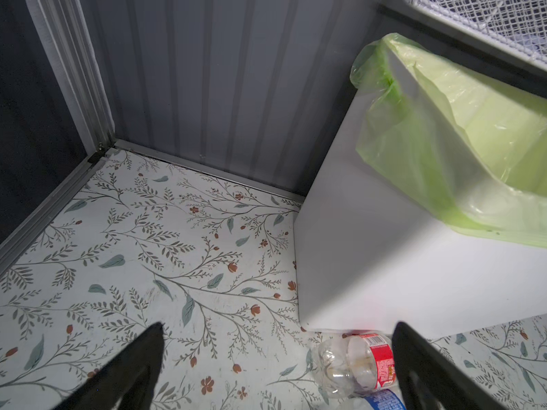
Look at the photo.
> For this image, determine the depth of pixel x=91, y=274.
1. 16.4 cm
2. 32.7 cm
2.
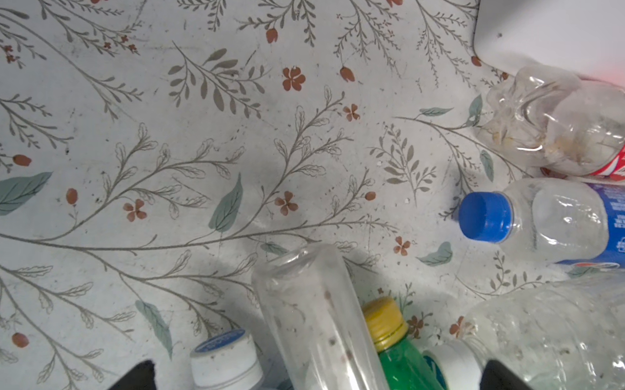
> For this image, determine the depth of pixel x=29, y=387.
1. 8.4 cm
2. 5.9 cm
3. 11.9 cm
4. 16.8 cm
4.
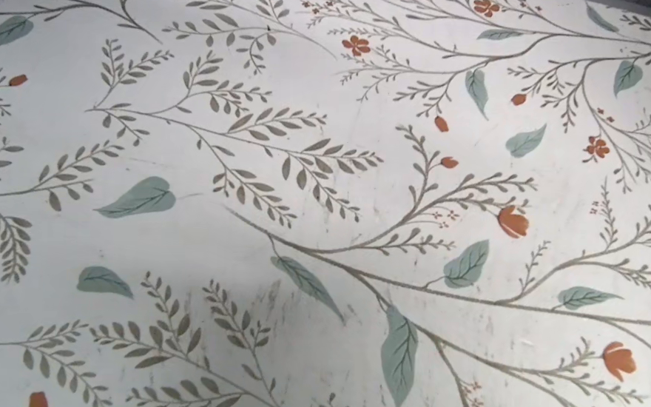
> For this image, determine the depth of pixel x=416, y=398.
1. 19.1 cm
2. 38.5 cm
1.
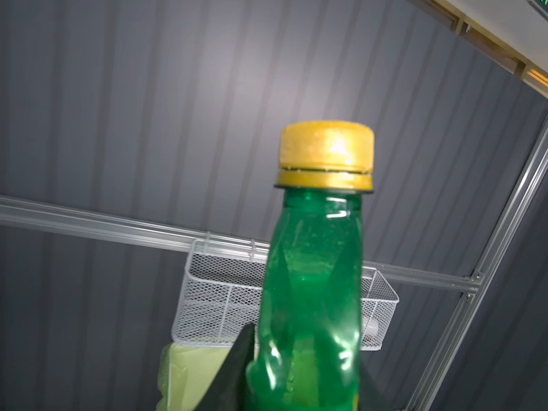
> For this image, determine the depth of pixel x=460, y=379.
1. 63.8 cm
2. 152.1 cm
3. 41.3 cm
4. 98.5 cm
1.
